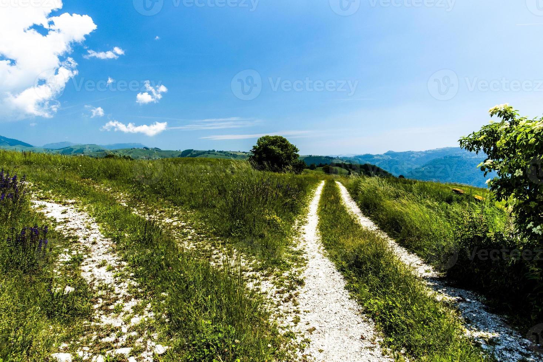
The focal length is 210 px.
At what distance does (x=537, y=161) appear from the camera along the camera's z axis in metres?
3.99

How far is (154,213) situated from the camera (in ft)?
31.2

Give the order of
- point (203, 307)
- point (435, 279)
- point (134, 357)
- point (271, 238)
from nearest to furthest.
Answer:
1. point (134, 357)
2. point (203, 307)
3. point (435, 279)
4. point (271, 238)

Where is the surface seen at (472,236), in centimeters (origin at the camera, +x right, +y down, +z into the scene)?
(601, 166, 626)

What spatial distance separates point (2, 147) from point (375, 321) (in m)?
24.5

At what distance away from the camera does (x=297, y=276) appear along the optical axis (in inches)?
242

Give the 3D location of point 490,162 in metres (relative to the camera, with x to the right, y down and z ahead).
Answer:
(5.57, -0.47, 5.34)

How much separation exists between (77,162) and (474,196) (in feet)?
79.6

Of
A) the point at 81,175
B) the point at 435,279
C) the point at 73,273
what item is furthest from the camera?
the point at 81,175

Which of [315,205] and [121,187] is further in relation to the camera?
[315,205]

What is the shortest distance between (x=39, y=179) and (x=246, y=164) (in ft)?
35.8

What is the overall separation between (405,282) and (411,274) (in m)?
0.71

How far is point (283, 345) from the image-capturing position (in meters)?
3.73

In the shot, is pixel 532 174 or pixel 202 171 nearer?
pixel 532 174

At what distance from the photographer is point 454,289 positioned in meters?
5.42

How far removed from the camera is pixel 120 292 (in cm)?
461

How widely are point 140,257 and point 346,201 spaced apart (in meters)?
16.7

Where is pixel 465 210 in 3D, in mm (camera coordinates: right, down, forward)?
(7014, 1076, 7574)

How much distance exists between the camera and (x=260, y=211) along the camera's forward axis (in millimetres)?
9852

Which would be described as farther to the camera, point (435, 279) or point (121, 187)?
point (121, 187)

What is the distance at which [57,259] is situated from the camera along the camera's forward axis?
17.0ft

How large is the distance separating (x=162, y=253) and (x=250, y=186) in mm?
6605

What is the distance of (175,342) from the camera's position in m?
3.44
